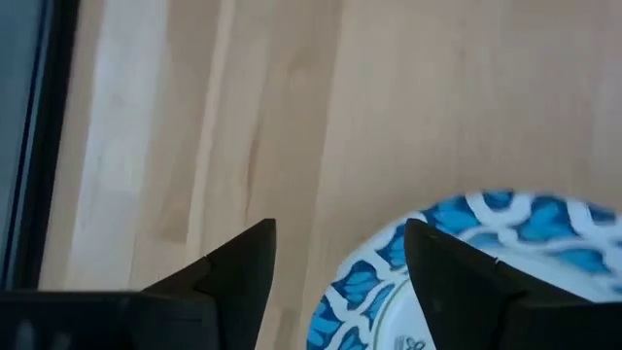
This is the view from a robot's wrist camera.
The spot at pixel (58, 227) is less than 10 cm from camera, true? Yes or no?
no
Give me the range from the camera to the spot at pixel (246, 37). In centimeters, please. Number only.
21.9
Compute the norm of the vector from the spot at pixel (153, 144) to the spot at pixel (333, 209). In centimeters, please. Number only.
14.9
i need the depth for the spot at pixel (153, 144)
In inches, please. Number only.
9.4
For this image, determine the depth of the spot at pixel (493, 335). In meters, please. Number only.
0.062
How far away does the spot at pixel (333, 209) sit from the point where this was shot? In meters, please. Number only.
0.198
